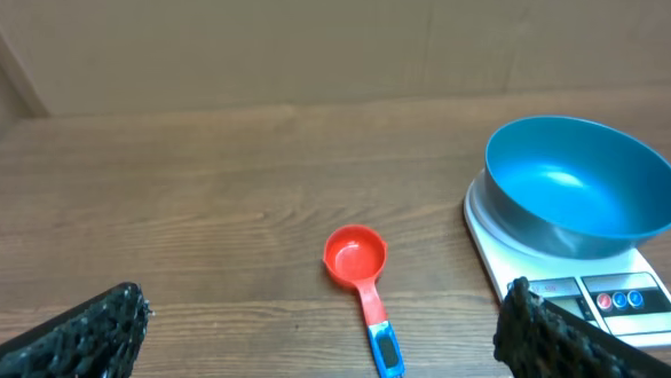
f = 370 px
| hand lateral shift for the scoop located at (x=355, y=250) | right: 3.0 centimetres |
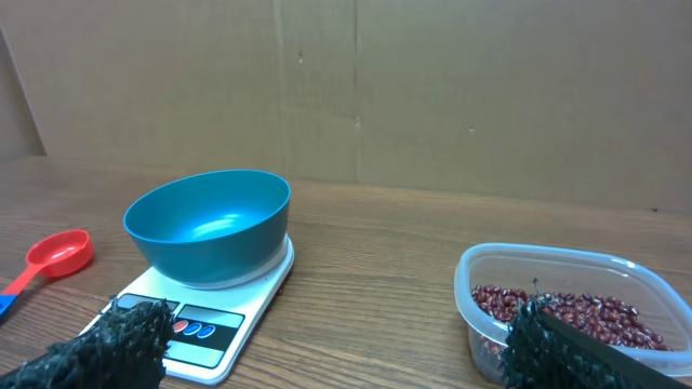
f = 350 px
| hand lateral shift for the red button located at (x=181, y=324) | left: 15.0 centimetres |
